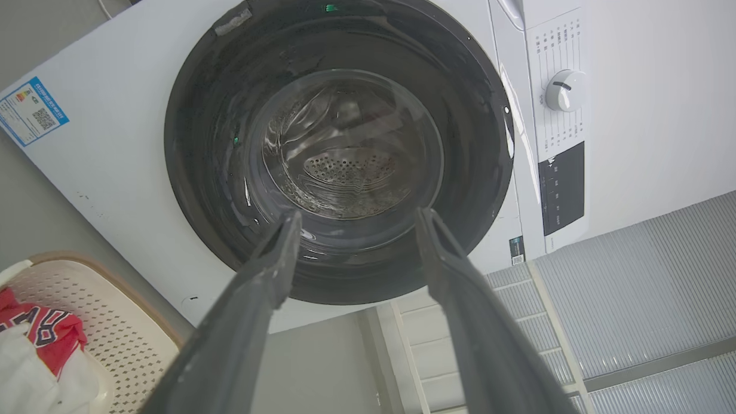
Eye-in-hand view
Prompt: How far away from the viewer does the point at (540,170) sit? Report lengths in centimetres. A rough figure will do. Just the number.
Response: 48

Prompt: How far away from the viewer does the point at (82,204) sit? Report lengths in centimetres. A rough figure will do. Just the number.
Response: 48

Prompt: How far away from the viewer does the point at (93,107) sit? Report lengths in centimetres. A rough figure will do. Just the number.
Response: 39

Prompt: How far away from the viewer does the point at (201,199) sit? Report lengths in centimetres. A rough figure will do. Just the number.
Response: 44

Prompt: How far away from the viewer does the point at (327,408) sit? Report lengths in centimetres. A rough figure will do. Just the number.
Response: 109

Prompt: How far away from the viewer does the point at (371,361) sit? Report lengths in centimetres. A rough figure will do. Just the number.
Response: 162

